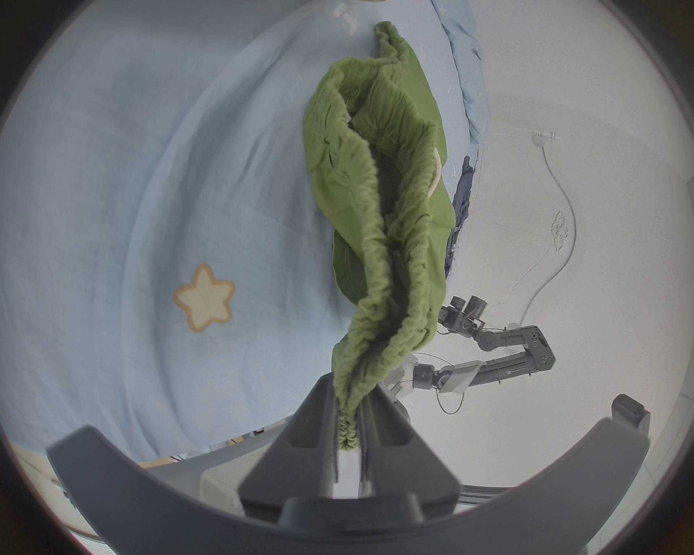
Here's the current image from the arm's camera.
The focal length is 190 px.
From the camera's point of view, is the spot at pixel (455, 189) more than 100 centimeters away? Return a boolean.
false

What's the range from the camera to the spot at pixel (296, 308)? Round it.
15 centimeters

For the log: distance between the spot at pixel (234, 134) and the spot at pixel (305, 126)? Round it.
5 centimeters

How far into the scene is the spot at pixel (299, 361), counting from the camera? Round it.
17 centimeters

What's the distance from my viewpoint to the spot at pixel (234, 134)? Round it.
7 centimeters

How much extra distance from the camera does the spot at pixel (299, 339) have compared with the spot at pixel (305, 126)? Round it.
6 centimeters

